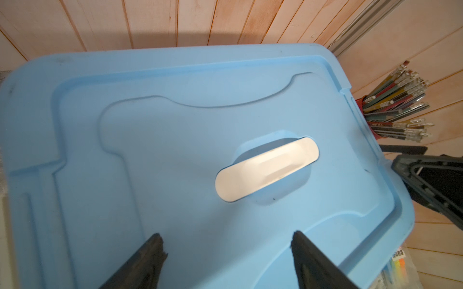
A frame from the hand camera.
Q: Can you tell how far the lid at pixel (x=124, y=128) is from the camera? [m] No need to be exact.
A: 0.11 meters.
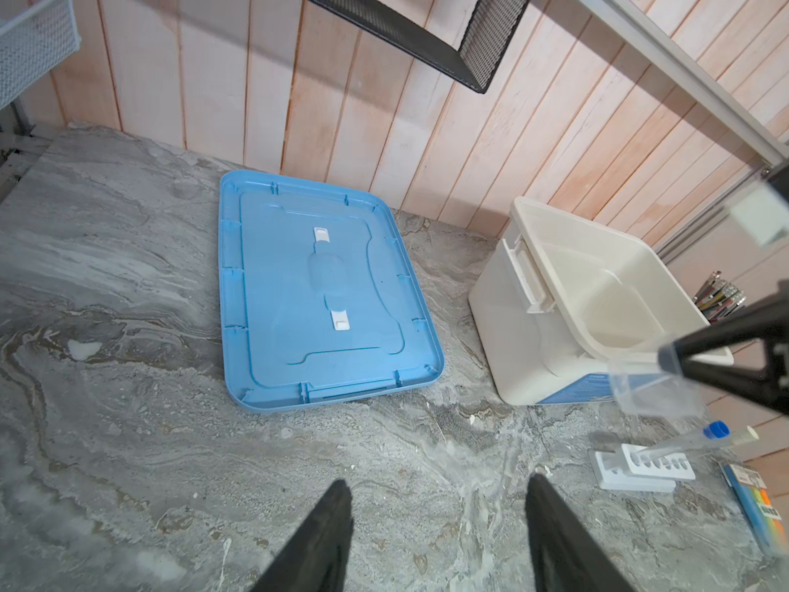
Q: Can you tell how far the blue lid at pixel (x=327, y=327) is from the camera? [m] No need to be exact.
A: 0.39 meters.
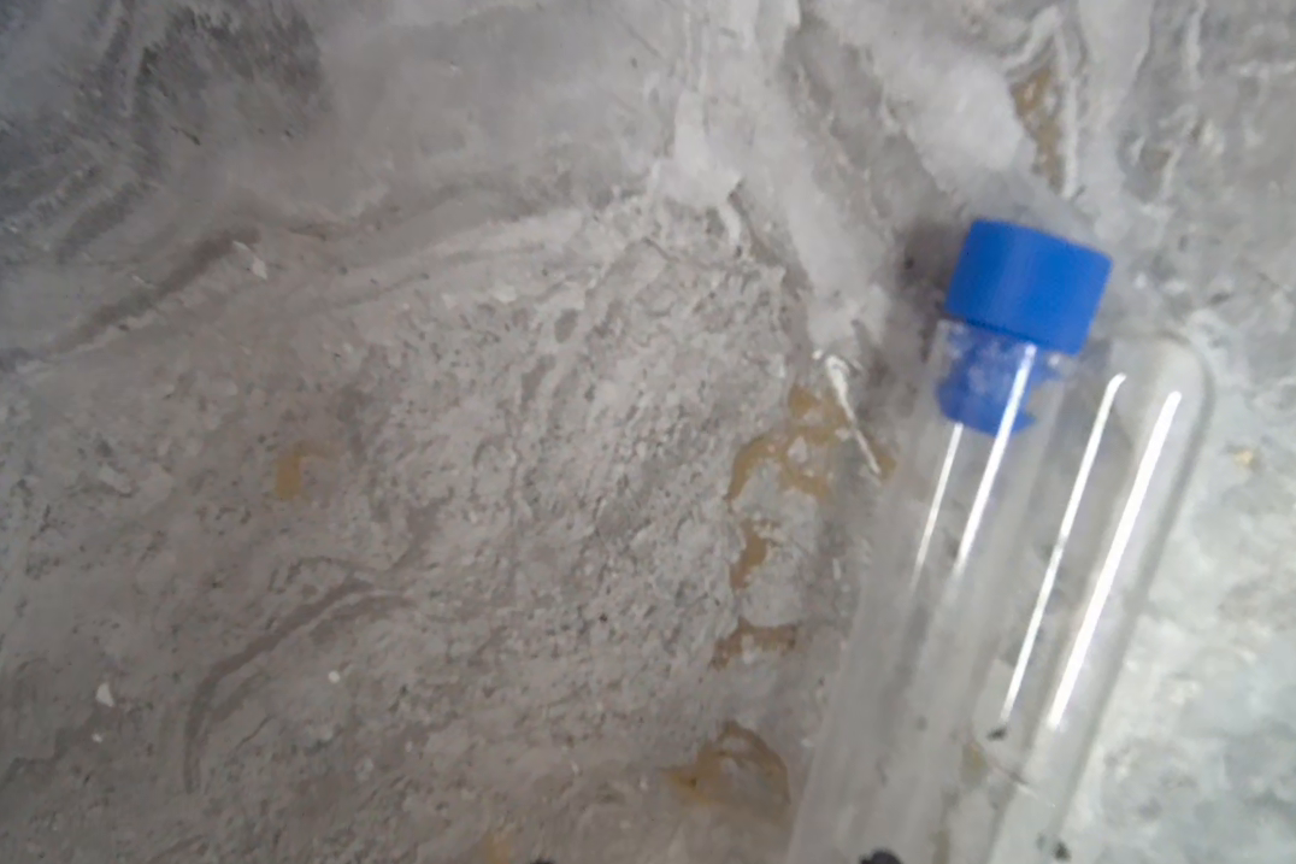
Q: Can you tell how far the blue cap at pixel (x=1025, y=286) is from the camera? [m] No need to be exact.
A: 0.09 meters.
